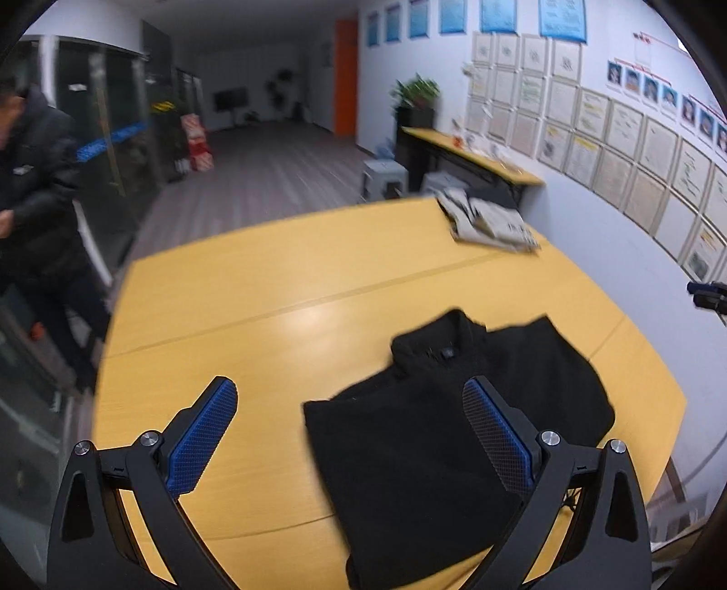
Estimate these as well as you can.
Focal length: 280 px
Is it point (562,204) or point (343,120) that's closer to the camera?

Of point (562,204) and point (343,120), the camera is closer to point (562,204).

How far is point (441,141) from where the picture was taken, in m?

The distance between the camera and point (441,141) comes out to 2.15 m.

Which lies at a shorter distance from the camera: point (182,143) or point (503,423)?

Between point (182,143) and point (503,423), the one closer to the camera is point (503,423).

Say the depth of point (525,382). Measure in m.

In camera coordinates, point (525,382) has a depth of 0.45 m.

